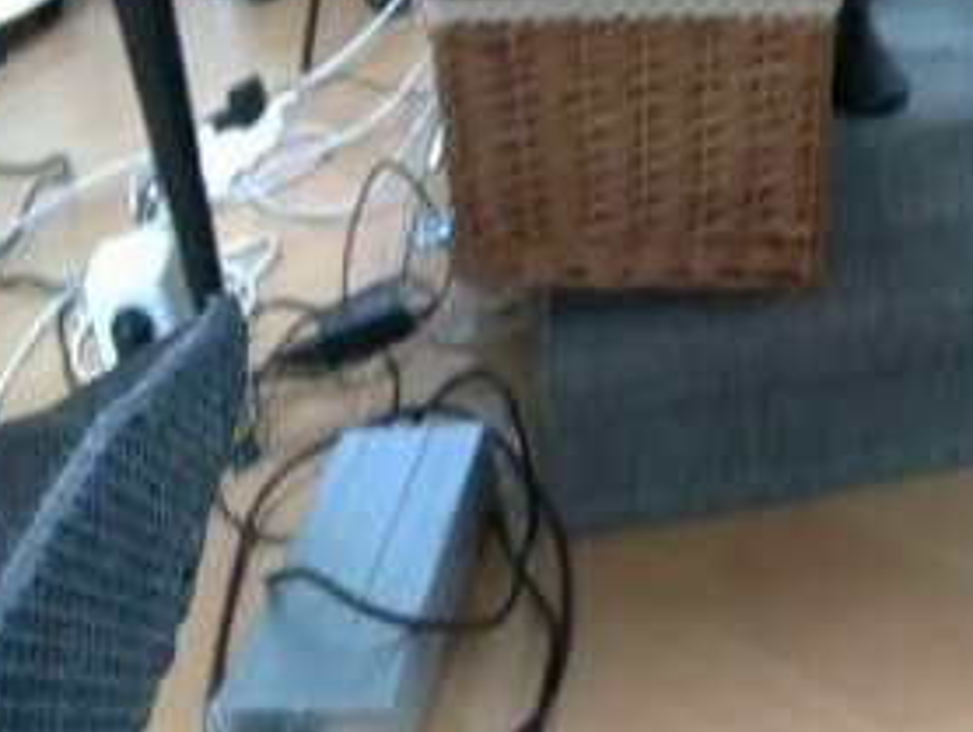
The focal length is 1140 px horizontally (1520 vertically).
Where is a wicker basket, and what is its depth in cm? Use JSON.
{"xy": [635, 131], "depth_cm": 86.1}
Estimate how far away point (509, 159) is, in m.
0.870
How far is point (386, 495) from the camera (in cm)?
91.0
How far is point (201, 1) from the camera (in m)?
2.265
